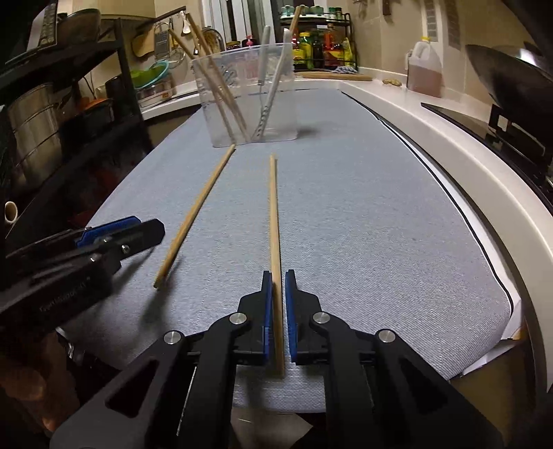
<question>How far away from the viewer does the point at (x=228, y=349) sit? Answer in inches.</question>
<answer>about 2.5 inches</answer>
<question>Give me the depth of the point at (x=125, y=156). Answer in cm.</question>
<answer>about 77.4 centimetres</answer>
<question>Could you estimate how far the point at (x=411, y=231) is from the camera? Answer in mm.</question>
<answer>about 152 millimetres</answer>
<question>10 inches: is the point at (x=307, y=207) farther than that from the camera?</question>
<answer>no</answer>
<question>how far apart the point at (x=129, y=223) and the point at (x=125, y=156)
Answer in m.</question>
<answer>about 0.924 metres</answer>
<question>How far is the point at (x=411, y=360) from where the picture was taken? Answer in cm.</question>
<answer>about 5.0 centimetres</answer>
